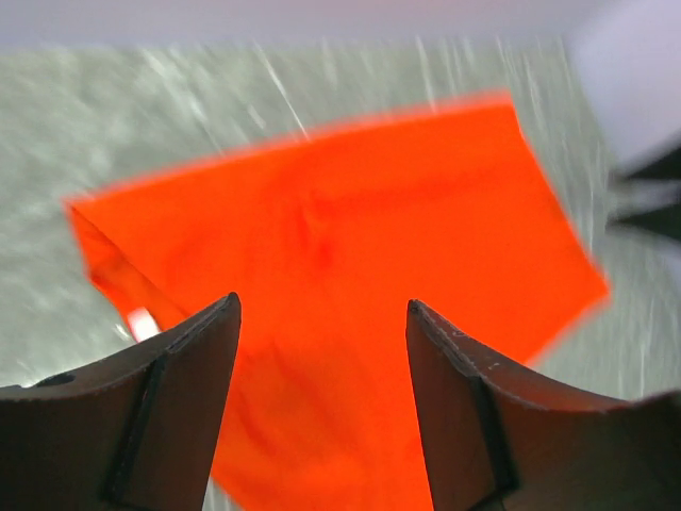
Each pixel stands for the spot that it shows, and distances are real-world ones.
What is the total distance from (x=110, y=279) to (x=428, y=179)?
36.3 centimetres

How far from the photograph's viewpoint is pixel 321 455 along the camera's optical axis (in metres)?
0.376

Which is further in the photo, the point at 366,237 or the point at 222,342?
the point at 366,237

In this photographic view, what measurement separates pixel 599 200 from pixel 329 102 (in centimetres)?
46.0

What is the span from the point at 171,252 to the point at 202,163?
0.099 metres

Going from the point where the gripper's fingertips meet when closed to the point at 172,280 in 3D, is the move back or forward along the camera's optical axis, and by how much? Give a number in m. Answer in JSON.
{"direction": "forward", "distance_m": 0.209}

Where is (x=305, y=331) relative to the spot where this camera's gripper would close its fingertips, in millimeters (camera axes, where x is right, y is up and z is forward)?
(-26, -52, 248)

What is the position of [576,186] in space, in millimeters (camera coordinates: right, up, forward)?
(364, 109, 633)

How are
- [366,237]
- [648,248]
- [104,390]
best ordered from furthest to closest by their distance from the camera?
1. [648,248]
2. [366,237]
3. [104,390]

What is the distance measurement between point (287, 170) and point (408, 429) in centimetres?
29.0

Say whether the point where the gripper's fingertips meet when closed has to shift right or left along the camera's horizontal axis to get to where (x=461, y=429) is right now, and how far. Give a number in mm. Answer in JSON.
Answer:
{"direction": "right", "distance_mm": 30}

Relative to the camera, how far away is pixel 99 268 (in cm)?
34.4

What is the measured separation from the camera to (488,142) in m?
0.576

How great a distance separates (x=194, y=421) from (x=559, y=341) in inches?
21.18

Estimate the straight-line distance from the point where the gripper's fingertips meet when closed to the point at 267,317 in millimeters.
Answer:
247

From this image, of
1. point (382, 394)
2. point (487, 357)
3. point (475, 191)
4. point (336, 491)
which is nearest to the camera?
point (487, 357)

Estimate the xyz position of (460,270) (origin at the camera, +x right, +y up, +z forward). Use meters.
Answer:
(0.143, -0.015, 0.492)

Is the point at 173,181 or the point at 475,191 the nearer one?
the point at 173,181

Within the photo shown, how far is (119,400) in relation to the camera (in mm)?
70

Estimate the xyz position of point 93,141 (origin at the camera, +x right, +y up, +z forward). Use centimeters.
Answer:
(-22.2, 10.6, 37.2)

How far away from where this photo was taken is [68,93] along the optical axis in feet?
1.230

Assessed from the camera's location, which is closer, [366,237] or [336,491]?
[336,491]

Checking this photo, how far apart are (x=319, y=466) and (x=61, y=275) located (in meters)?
0.274

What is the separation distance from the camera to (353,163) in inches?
18.53

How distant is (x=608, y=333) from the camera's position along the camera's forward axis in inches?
22.57

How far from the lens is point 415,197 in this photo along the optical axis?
0.496 metres

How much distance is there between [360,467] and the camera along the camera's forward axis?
38.7 centimetres
